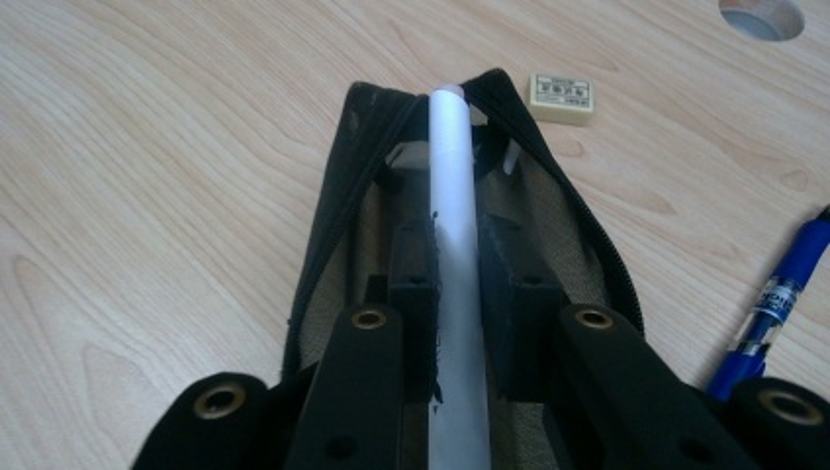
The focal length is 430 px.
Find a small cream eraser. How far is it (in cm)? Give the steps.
Location: (558, 96)
Edge pixels: (529, 96), (593, 104)
Size in the image = sqrt((593 - 529)^2 + (104 - 96)^2) = 64 px
Physical size ≈ 3.2 cm
Depth = focal length * physical size / size in the image = 430 * 3.2 / 64 = 21.5 cm
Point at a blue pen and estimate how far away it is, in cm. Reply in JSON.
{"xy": [778, 300], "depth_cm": 17.5}
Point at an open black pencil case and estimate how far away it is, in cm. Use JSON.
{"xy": [343, 185], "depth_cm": 12.5}
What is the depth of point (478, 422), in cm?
8.1
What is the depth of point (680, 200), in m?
0.206
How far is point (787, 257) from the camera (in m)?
0.188
